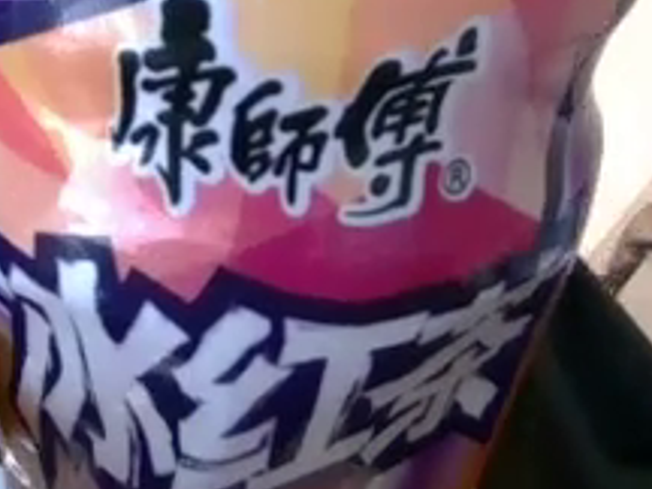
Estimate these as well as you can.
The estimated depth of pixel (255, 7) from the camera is 6.3 centimeters.
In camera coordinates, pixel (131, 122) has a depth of 6.7 centimeters.
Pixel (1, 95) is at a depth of 6.9 centimeters.
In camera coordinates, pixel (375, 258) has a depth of 7.5 centimeters.
